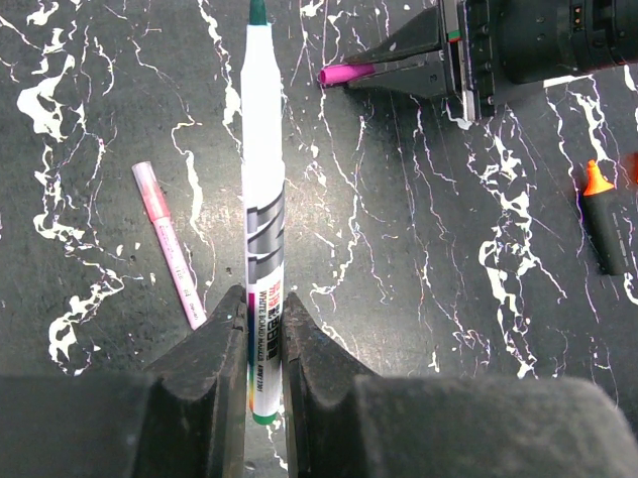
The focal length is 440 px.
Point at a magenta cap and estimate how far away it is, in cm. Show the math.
Pixel: (337, 75)
Edges: (319, 78), (374, 67)
Apparent span = sqrt((374 - 319)^2 + (78 - 67)^2) = 56 px
Physical span ≈ 3.9 cm
Depth = focal length * physical span / apparent span = 440 * 3.9 / 56 = 30.6 cm
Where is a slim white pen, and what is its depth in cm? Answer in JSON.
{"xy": [262, 166], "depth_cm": 9.6}
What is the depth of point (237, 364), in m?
0.095
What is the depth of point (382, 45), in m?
0.292
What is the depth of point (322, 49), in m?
0.330
